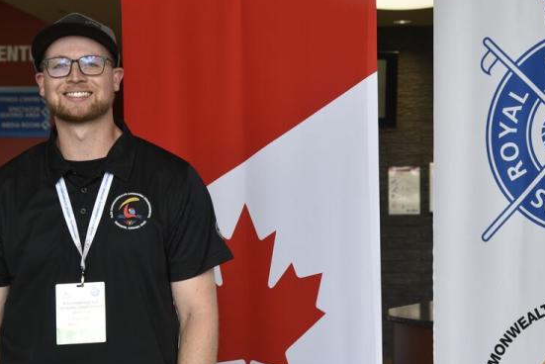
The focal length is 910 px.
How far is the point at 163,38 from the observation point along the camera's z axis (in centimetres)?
294

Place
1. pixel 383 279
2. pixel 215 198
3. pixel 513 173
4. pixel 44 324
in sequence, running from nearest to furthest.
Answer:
1. pixel 44 324
2. pixel 513 173
3. pixel 215 198
4. pixel 383 279

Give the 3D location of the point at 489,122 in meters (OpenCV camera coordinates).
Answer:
(0.58, -0.16, 2.44)

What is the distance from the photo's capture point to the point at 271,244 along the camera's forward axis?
9.00ft

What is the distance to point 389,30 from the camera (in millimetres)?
8064

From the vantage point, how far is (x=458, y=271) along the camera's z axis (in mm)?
2482

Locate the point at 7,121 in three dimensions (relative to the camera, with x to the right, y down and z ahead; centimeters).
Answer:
(-256, -59, 880)

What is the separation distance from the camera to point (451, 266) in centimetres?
249

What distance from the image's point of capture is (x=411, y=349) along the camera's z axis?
3348 millimetres

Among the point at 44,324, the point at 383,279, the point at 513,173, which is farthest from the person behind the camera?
the point at 383,279

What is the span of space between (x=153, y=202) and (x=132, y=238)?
9 cm

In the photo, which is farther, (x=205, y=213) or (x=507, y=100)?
(x=507, y=100)

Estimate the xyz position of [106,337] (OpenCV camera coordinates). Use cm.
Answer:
(-35, 33, 189)

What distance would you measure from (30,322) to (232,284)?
940 mm

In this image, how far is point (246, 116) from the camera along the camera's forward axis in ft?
9.24

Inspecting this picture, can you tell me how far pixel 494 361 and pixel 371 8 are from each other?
3.43 feet

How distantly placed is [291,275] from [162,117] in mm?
675

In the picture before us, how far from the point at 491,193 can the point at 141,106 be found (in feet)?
3.84

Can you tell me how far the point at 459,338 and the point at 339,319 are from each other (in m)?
0.36

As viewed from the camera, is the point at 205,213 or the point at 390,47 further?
the point at 390,47

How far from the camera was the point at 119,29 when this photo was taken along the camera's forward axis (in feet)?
29.2

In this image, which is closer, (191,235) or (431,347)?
(191,235)

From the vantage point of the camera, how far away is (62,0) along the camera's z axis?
7.37 metres
